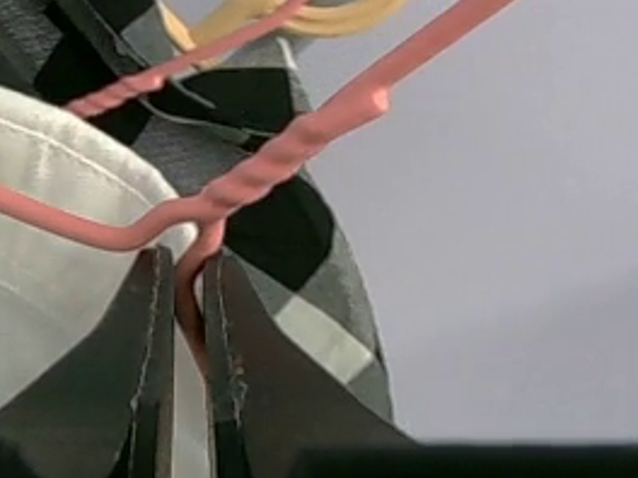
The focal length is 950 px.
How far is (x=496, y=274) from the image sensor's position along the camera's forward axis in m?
0.744

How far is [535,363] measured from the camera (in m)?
0.839

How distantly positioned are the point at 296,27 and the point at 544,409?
2.157ft

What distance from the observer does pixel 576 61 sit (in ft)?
1.999

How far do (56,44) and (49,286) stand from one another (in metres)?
0.165

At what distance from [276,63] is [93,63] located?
0.204ft

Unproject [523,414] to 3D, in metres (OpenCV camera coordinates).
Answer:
(0.181, 0.156, 0.894)

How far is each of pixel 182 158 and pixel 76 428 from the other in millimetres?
251

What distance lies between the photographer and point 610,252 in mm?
747

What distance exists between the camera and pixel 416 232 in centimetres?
69.5

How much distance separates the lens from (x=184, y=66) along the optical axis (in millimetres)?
286

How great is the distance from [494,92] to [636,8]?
9.8 centimetres

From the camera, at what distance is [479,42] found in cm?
58.2

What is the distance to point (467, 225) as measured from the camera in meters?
0.700

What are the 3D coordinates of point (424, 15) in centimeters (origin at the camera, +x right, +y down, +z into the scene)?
(6.1, -13.1, 55.4)

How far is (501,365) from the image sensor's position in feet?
2.737

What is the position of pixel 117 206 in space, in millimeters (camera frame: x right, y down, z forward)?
(-34, -5, 155)
